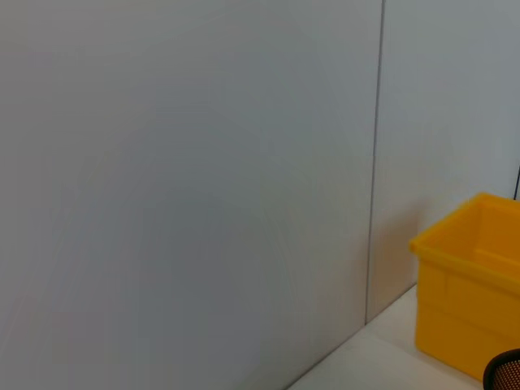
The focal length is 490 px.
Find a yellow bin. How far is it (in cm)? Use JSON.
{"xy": [468, 286], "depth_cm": 39.4}
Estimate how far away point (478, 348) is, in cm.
41.0
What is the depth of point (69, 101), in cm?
23.2
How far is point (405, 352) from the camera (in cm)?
46.5
